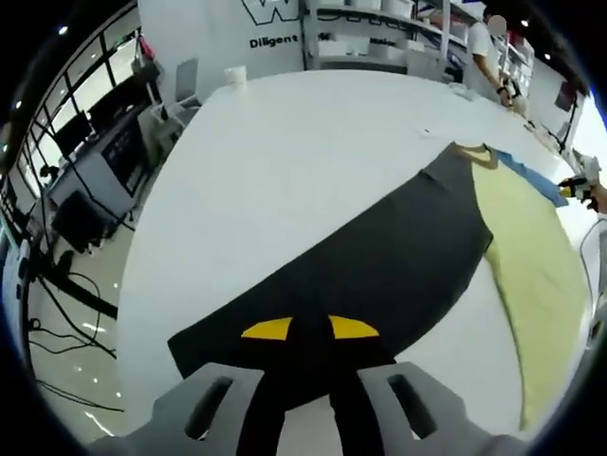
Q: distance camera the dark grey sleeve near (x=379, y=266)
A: approximately 158 mm
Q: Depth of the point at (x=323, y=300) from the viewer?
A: approximately 145 mm
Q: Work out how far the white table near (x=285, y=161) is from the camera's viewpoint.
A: approximately 252 mm
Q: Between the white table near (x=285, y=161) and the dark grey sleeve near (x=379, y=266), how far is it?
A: approximately 175 mm
